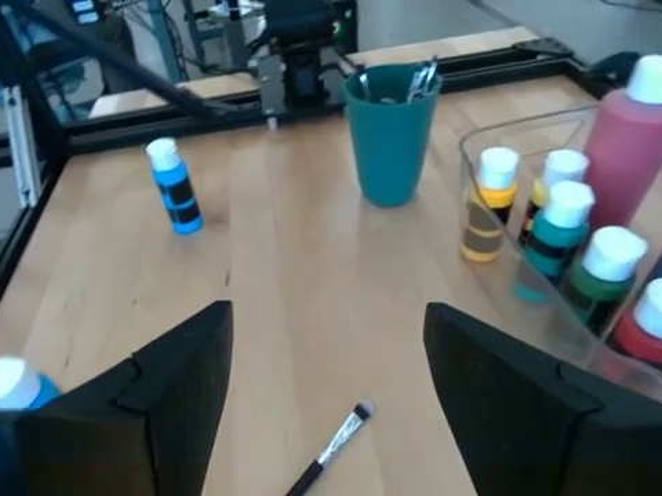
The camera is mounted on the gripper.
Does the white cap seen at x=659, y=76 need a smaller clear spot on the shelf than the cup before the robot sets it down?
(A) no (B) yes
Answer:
B
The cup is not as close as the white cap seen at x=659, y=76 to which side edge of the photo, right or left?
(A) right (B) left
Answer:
A
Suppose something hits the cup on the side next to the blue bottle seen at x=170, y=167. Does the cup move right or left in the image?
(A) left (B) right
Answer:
B
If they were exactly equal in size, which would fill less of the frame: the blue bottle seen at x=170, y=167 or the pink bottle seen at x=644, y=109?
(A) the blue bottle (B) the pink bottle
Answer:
A
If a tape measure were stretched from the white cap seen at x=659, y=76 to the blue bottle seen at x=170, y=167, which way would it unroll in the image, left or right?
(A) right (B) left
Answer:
B
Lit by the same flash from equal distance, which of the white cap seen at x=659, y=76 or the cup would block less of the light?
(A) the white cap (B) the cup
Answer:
A
